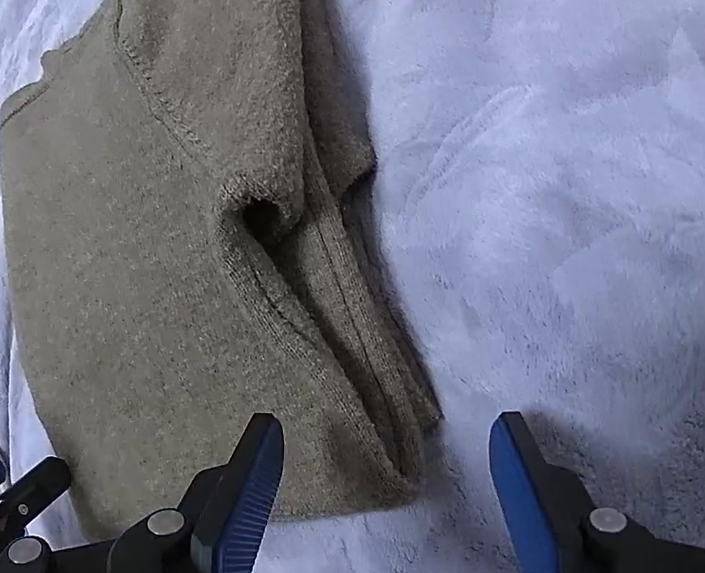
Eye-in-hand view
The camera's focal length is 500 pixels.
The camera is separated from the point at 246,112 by 15.4 centimetres.
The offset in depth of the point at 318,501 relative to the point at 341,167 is -2.5 centimetres.
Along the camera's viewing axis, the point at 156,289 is 17.3 centimetres out.
